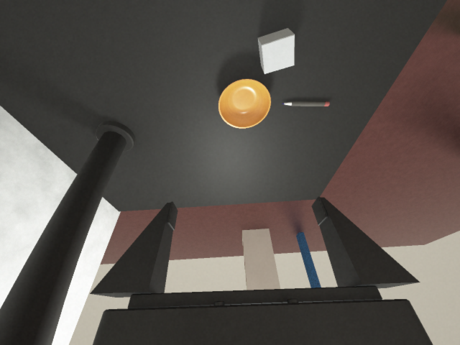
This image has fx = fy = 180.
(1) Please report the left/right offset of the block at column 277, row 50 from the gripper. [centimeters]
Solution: 7.9 centimeters right
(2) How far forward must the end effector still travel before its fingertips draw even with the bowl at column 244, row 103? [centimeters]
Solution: around 33.1 centimeters
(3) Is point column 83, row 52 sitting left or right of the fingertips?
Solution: left
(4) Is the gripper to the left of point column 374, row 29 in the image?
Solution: yes
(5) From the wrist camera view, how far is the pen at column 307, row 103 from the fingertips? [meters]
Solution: around 0.393 meters
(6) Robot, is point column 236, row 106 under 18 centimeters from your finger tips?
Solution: no
